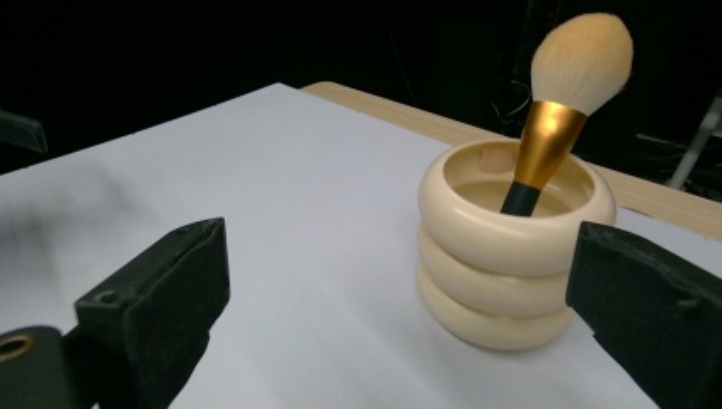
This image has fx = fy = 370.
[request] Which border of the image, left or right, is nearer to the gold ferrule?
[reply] Right
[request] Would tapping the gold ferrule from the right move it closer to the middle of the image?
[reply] Yes
